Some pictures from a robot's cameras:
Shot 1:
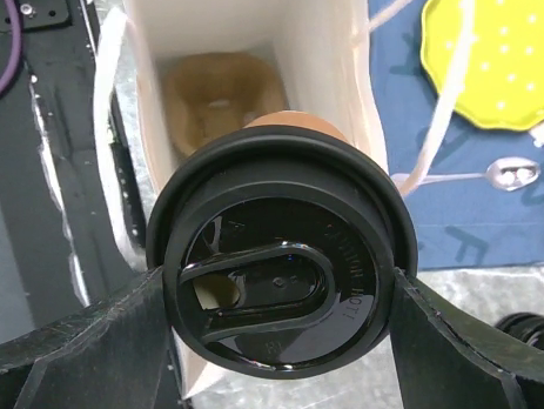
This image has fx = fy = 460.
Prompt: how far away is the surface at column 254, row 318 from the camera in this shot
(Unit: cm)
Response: 14.1

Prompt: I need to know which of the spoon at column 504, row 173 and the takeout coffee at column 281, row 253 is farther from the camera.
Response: spoon

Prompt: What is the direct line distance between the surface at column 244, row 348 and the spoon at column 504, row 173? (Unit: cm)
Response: 45.2

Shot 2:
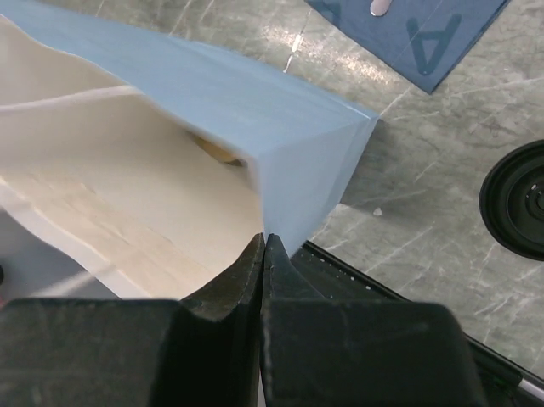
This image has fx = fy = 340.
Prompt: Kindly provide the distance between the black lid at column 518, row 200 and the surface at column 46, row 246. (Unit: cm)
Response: 73.5

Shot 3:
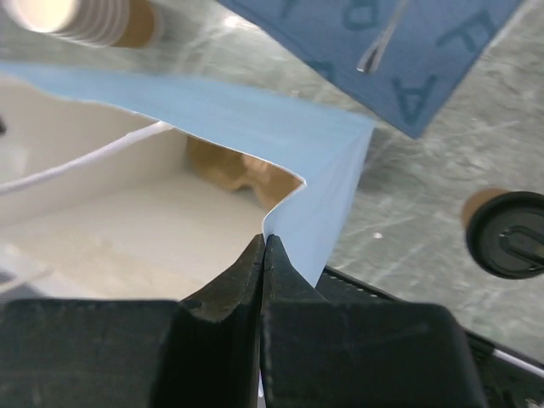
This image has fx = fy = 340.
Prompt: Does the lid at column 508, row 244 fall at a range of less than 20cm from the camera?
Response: Nope.

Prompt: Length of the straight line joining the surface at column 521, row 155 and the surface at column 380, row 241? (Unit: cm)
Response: 19.2

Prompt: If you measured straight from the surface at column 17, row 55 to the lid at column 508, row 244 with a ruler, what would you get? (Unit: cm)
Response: 73.6

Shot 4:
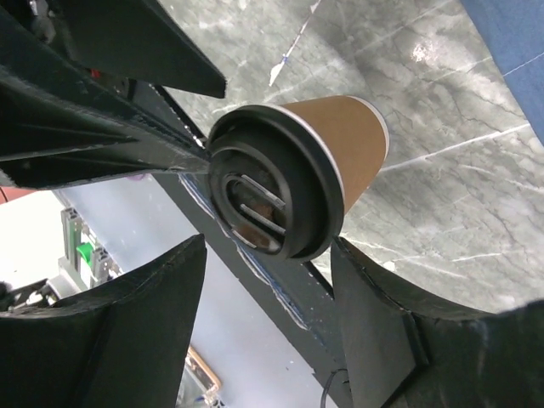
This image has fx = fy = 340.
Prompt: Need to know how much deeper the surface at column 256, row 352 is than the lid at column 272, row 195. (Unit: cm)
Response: 32.5

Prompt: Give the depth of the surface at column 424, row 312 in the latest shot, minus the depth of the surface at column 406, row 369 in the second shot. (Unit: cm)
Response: 3.8

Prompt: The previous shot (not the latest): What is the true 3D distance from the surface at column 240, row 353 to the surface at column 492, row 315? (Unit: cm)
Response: 49.4

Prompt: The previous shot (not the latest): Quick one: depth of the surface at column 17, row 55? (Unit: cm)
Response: 53.9

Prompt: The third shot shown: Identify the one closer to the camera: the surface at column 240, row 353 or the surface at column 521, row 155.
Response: surface at column 240, row 353

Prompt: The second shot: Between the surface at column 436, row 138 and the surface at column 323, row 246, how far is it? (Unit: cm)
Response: 17.4

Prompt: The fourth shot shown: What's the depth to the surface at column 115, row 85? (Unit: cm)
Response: 39.3

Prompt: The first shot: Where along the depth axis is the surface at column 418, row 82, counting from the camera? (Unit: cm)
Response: 50.4

